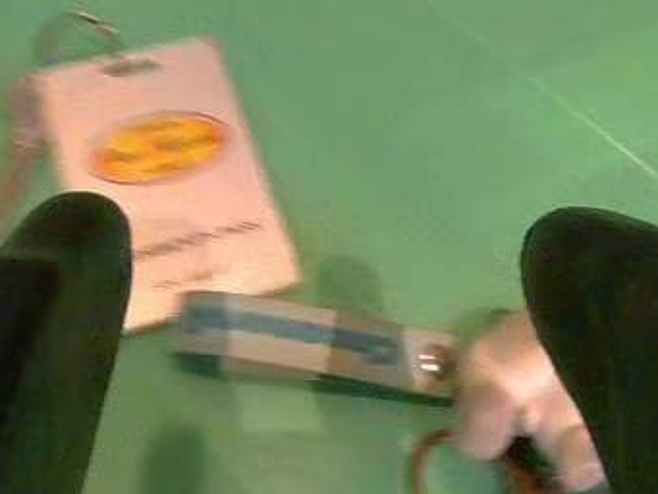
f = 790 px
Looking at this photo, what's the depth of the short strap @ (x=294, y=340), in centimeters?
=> 17.3
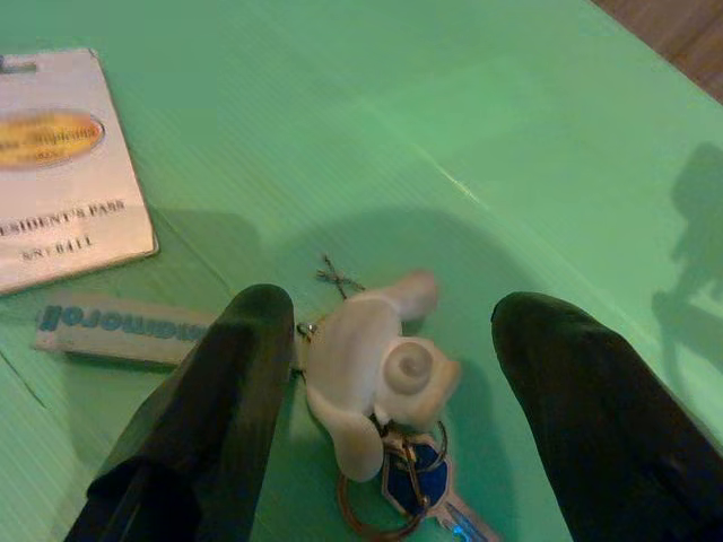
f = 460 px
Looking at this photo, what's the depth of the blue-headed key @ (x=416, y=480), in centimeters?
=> 11.7
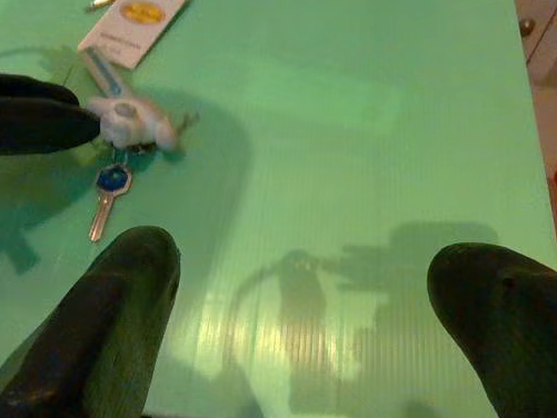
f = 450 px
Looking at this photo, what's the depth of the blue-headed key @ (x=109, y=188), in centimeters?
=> 25.0
